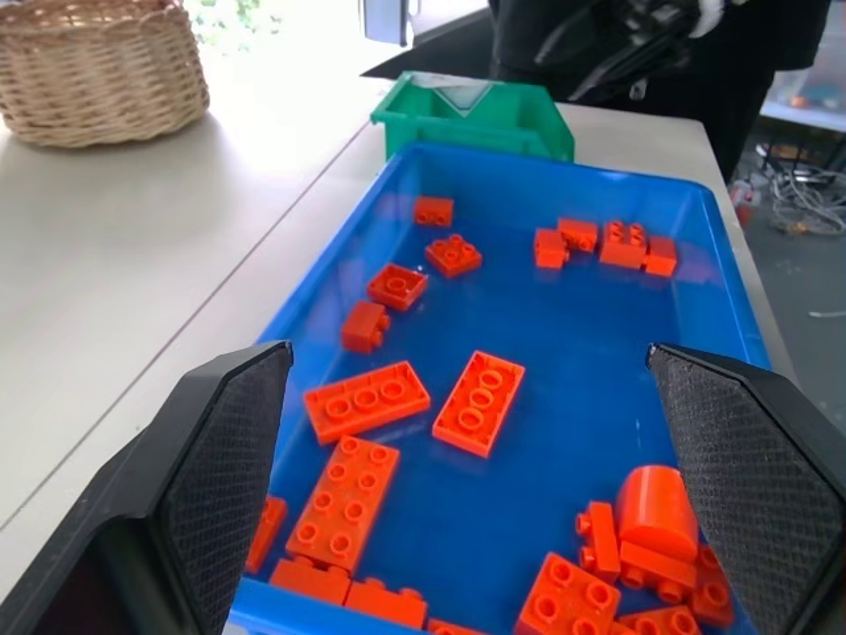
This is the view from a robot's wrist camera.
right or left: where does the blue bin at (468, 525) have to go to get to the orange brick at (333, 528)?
left
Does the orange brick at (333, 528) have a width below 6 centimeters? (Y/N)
Y
